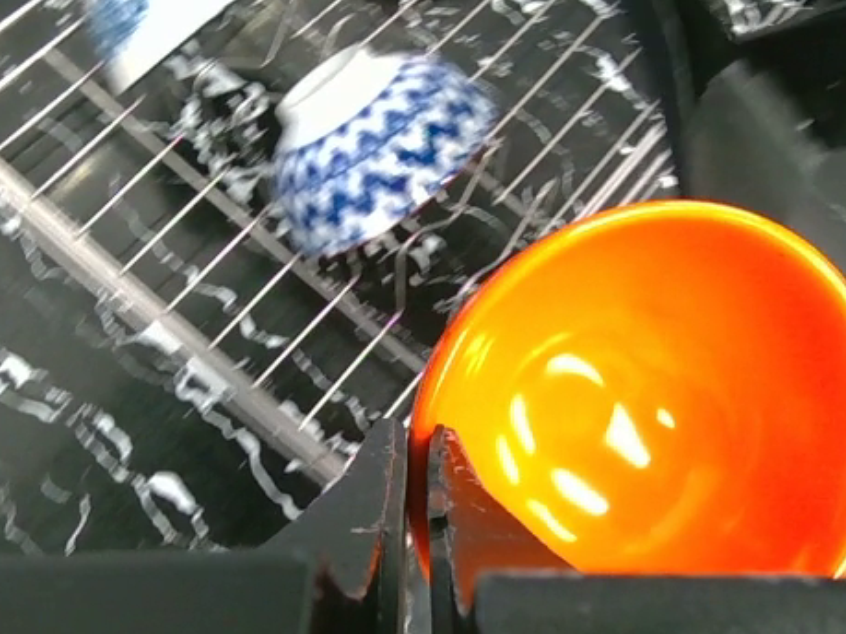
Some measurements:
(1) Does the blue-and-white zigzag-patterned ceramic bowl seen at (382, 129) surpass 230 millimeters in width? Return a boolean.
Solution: False
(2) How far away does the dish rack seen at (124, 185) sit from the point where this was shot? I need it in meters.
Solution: Roughly 0.396 meters.
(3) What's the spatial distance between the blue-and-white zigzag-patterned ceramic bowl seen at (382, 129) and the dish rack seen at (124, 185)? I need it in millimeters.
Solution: Roughly 180 millimeters.
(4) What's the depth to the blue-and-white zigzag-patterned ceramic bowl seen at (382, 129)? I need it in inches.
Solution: Roughly 11.7 inches.
